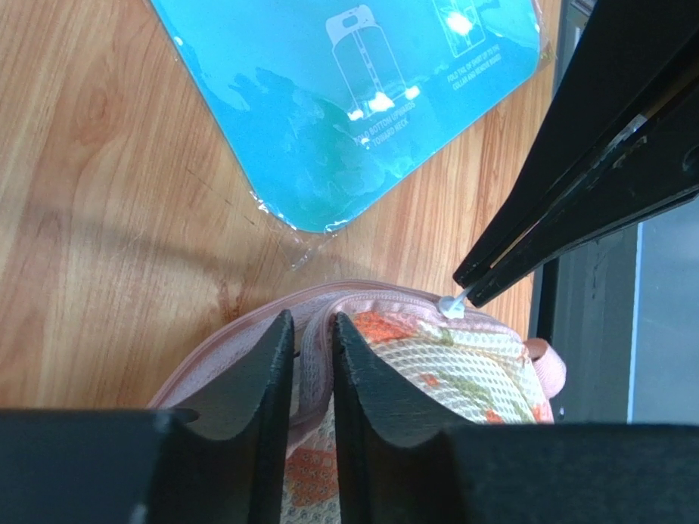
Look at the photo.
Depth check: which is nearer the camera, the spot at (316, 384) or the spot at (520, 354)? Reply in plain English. The spot at (316, 384), I think.
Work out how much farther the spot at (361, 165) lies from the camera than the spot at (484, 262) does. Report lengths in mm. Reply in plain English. Roughly 62mm.
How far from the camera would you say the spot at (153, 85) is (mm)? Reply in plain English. Close to 157mm.
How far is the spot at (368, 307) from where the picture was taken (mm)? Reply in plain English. Estimated at 147mm.
